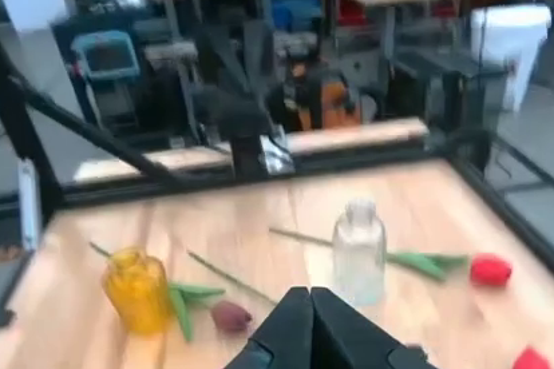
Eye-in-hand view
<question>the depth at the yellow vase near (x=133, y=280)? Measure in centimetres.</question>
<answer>Looks like 48.7 cm.</answer>
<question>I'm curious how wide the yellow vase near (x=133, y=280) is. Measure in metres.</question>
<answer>Close to 0.067 m.</answer>
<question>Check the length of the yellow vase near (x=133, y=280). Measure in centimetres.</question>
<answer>I'd say 10.7 cm.</answer>
